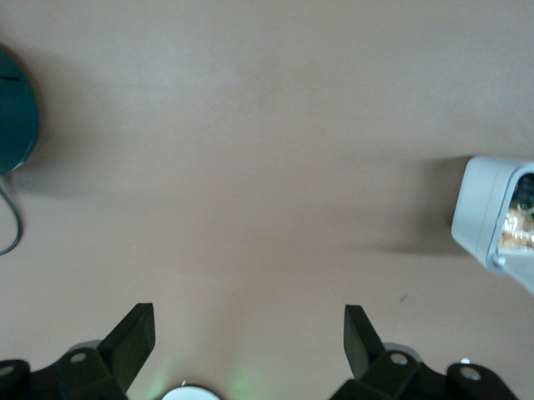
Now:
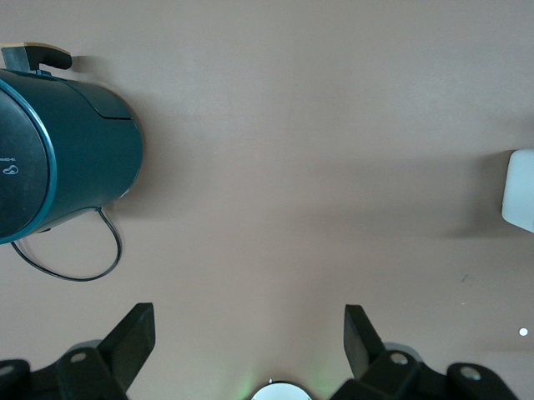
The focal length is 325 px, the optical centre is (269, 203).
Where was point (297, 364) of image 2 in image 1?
[212, 369]
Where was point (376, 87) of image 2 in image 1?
[312, 65]
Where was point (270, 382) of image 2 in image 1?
[183, 384]
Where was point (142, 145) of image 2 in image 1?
[41, 112]
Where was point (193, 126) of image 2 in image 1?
[99, 94]
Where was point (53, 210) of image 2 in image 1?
out of view
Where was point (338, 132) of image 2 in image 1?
[264, 115]
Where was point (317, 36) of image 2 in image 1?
out of view
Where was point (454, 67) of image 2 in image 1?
[408, 47]
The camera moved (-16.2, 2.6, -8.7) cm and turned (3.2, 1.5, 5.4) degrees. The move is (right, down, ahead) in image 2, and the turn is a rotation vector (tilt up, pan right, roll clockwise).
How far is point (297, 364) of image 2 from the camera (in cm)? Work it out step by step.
In image 1: (212, 369)
Lens distortion: small
Without the rotation = (212, 369) rotated by (-3.2, -1.5, -5.4) degrees = (219, 399)
Disparity in x = 219 − 297 = -78 px
Pixels from centre = 219 − 269 = -50 px
Depth = (focal length × move right − pixels from centre × move ahead) / disparity = (325 × (-16.2) − (-50) × (-8.7)) / (-78) = (-5265 − 435) / (-78) = -5700 / (-78) = 73.1 cm
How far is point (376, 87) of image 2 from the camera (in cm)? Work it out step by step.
In image 1: (312, 65)
Lens distortion: small
Without the rotation = (312, 65) rotated by (-3.2, -1.5, -5.4) degrees = (291, 83)
Disparity in x = 291 − 376 = -85 px
Pixels from centre = 291 − 269 = 22 px
Depth = (focal length × move right − pixels from centre × move ahead) / disparity = (325 × (-16.2) − 22 × (-8.7)) / (-85) = (-5265 − (-191.4)) / (-85) = -5073.6 / (-85) = 59.7 cm
